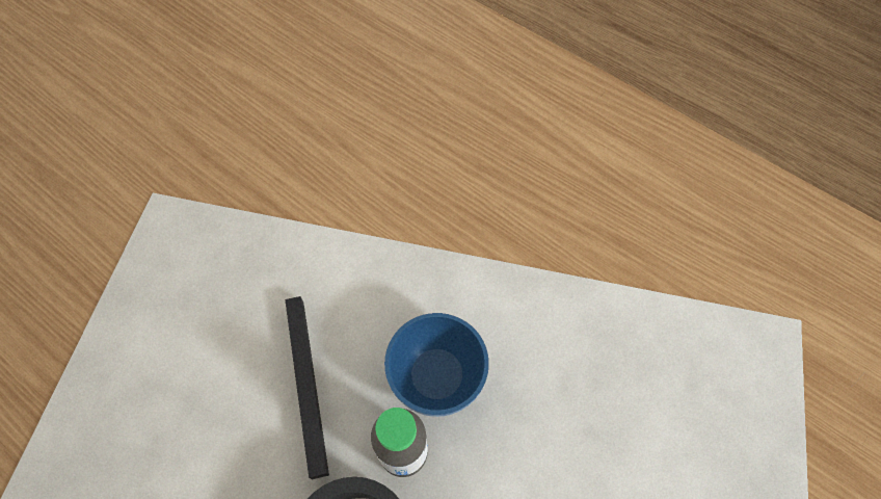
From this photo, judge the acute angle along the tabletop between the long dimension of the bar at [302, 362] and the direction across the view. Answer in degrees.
77

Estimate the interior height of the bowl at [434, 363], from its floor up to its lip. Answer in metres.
0.038

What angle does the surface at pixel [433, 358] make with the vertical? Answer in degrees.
90

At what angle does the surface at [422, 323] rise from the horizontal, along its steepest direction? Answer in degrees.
79

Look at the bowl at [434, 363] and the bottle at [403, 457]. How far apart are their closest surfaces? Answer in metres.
0.008

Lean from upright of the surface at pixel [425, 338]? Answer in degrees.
38

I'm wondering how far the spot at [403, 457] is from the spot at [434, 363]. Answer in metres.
0.128

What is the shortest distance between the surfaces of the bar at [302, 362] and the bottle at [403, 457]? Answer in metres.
0.046

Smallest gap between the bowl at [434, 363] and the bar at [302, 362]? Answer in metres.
0.070

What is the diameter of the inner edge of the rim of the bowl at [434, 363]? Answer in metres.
0.085

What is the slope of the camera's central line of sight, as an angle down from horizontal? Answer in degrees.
63

